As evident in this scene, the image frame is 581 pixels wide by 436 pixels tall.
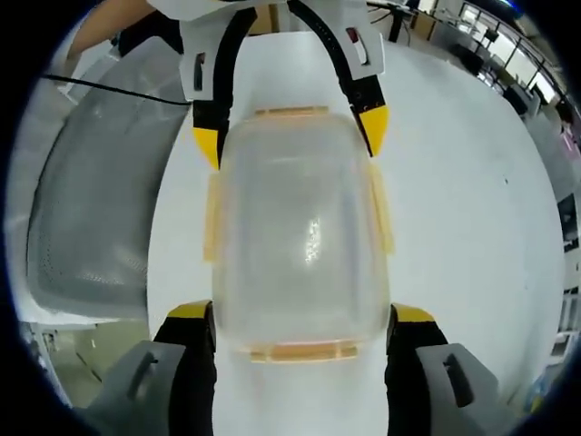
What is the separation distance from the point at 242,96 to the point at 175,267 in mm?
259

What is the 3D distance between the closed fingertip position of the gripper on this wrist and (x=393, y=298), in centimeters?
9.0

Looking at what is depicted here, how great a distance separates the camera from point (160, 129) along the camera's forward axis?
227mm

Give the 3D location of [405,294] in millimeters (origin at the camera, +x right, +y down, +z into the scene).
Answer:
(107, 73, 161)

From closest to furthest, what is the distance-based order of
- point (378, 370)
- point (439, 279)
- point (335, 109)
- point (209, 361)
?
point (209, 361)
point (378, 370)
point (439, 279)
point (335, 109)

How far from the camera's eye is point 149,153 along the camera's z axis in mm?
218

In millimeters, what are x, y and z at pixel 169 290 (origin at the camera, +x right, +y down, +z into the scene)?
(-144, 76, 169)

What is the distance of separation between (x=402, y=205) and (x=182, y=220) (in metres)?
0.245

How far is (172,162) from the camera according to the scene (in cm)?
21.7

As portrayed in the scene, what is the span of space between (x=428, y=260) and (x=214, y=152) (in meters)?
0.227

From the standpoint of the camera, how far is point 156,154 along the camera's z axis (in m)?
0.230

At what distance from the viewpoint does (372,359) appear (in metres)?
0.144

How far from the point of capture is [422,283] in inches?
6.40

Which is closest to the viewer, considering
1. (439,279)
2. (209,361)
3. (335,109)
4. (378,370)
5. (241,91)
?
(209,361)

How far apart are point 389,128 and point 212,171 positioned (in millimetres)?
235

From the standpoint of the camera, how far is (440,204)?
0.608ft

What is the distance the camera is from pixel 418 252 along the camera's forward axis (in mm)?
172

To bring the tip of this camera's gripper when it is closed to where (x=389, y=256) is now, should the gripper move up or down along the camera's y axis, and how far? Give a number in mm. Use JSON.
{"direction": "up", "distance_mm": 21}

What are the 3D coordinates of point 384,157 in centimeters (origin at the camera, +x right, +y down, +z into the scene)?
(10.3, -7.6, 20.4)

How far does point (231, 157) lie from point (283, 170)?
0.048 meters

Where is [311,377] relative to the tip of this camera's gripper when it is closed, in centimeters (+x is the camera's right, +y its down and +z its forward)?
(0.2, 9.6, 1.4)

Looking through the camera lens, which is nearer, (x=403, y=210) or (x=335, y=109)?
(x=403, y=210)

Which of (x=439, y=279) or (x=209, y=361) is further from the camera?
(x=439, y=279)

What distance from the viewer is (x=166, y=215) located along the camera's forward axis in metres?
0.194

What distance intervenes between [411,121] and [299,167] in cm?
21.3

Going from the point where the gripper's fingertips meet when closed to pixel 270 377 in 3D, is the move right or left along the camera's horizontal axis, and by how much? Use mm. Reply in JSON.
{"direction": "left", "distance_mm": 38}

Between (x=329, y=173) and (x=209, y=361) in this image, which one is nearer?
(x=209, y=361)
